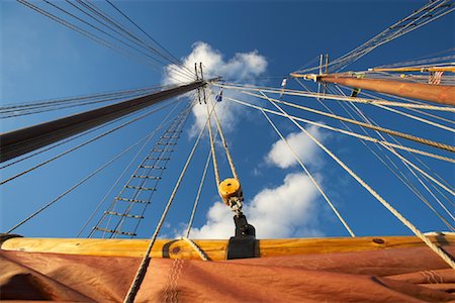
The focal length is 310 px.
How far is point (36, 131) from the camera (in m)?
1.962
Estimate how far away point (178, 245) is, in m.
1.648
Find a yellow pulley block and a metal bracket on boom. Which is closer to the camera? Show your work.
Yellow pulley block: pixel (230, 190), depth ~ 225.9 cm
Metal bracket on boom: pixel (242, 239), depth ~ 165.2 cm
Compare the depths: 165.2 < 225.9
Answer: metal bracket on boom
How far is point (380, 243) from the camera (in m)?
1.553
